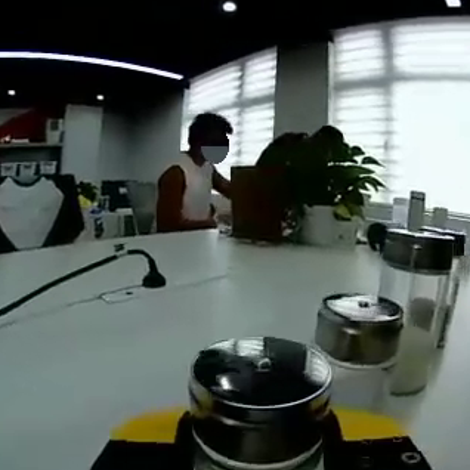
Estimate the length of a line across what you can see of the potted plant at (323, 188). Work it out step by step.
Physical span ≈ 37.7 cm
Edge pixels: (269, 145), (361, 218)
Apparent span = sqrt((361 - 269)^2 + (218 - 145)^2) = 117 px
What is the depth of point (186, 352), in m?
0.270
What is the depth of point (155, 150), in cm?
429.8
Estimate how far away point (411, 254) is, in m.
0.189
